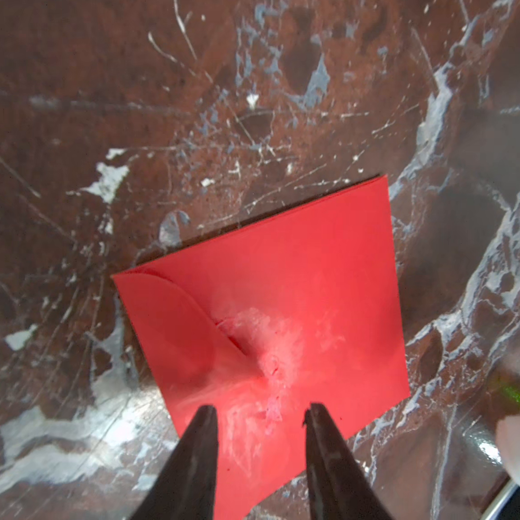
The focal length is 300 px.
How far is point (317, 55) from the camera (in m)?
0.108
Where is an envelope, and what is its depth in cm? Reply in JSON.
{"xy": [265, 314], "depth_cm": 11.5}
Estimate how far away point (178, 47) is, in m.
0.091
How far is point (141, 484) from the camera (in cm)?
11.2
